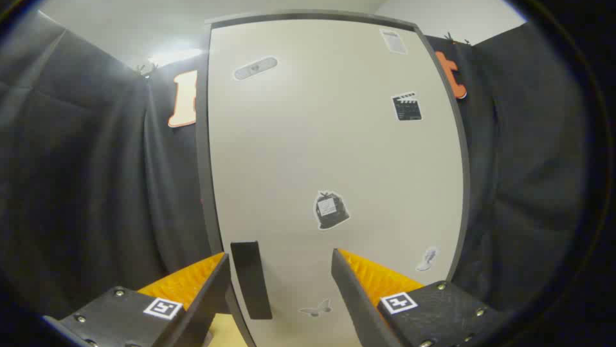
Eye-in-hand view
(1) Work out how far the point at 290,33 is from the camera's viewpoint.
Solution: about 25.3 centimeters
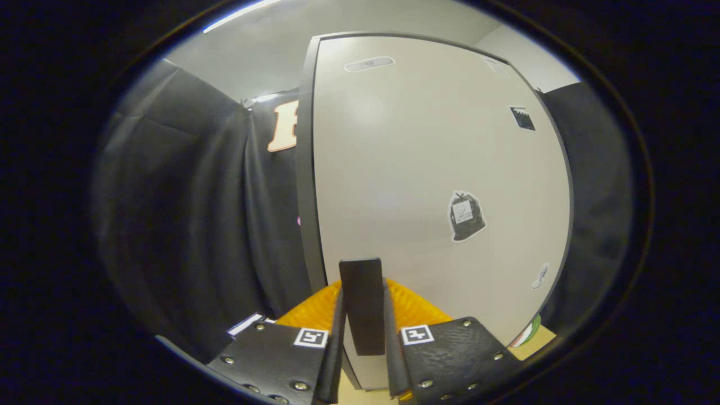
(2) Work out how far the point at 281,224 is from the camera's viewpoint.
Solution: about 73.9 centimeters
